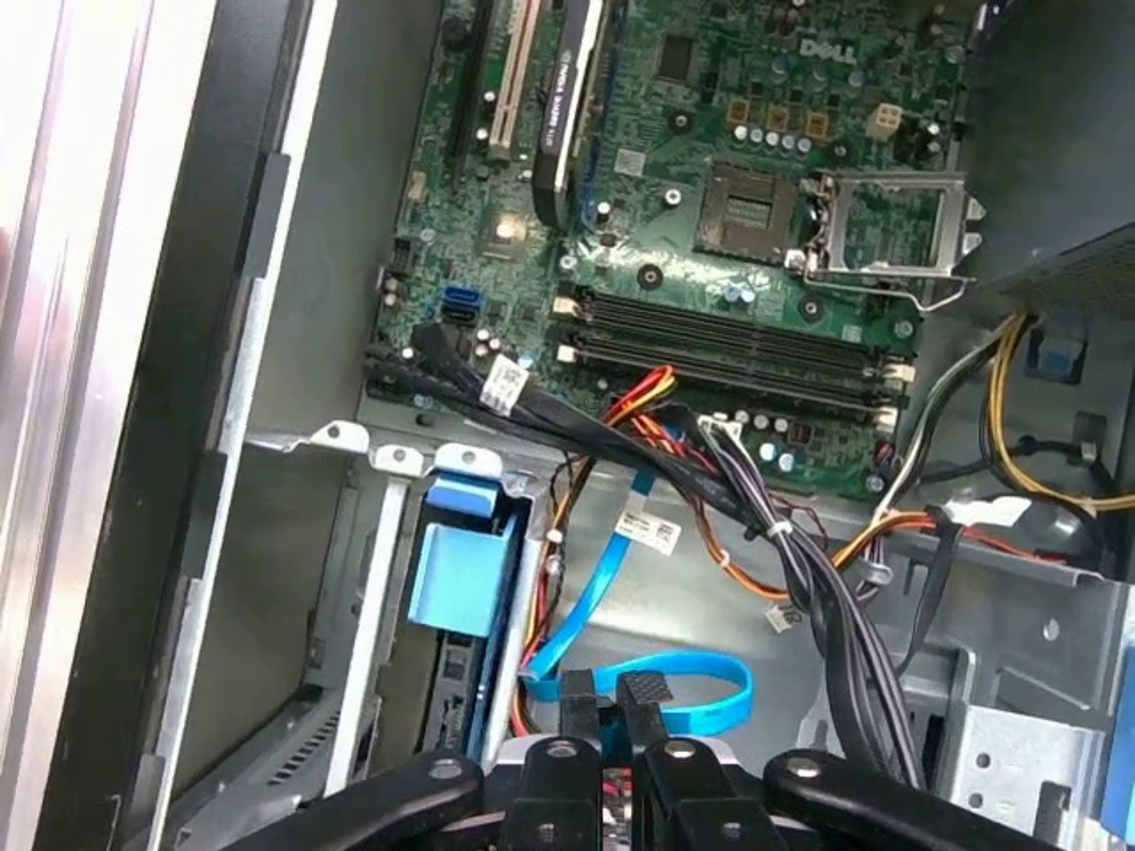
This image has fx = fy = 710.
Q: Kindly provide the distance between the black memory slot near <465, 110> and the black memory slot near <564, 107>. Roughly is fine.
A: about 3 inches
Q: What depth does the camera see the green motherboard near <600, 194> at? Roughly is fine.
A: about 13 inches
